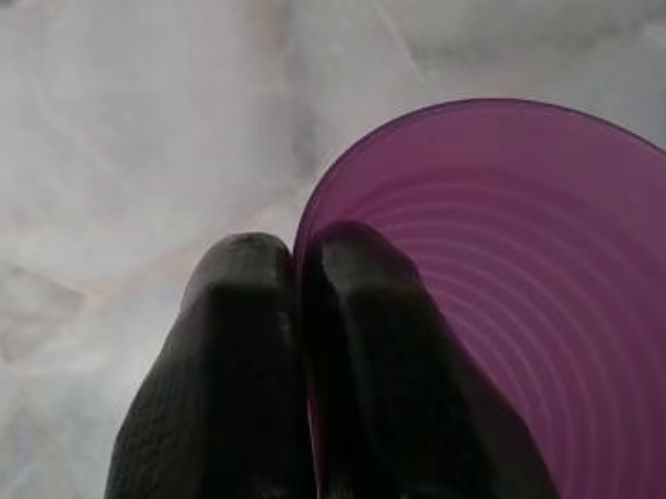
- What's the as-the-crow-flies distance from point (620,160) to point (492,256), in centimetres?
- roughly 2.6 cm
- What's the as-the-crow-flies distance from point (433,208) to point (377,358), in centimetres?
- roughly 6.9 cm
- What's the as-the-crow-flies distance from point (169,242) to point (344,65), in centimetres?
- roughly 23.6 cm
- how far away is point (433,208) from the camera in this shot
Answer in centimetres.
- roughly 13.3 cm
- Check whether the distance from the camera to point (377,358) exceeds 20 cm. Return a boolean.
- false
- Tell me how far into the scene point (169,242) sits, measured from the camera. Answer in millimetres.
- roughly 712 mm
